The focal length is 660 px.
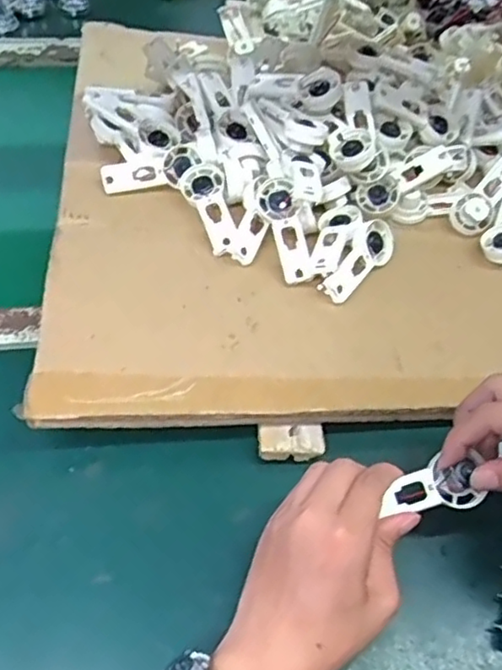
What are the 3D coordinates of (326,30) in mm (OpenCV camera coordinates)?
(88, -353, 773)

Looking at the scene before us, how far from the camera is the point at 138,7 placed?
3.204 feet

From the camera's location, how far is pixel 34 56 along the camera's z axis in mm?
827

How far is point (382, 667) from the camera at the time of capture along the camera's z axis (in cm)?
40.9

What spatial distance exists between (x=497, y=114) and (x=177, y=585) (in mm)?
631

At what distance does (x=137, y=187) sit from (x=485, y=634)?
0.460m

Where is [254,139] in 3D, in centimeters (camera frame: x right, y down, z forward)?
(0.3, -18.4, 62.9)

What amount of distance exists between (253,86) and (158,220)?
0.567 feet

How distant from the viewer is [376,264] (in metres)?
0.579

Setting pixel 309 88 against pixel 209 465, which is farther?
pixel 309 88

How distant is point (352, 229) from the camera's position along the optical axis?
58.2 cm

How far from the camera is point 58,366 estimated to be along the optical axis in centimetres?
48.0

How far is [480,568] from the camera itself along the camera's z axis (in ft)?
1.469

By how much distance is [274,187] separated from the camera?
57.0 centimetres

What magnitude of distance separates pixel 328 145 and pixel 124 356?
0.902ft

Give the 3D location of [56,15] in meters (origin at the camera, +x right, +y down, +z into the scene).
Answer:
(-0.256, -0.420, 0.890)

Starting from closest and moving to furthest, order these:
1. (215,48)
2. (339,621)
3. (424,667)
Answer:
(339,621), (424,667), (215,48)

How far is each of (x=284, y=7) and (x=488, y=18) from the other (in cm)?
26.6

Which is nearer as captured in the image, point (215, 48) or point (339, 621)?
point (339, 621)

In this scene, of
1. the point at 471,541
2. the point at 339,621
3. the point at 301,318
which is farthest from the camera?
the point at 301,318

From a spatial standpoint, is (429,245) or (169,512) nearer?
(169,512)

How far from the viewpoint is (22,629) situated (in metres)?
0.422

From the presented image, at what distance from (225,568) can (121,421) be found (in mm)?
127
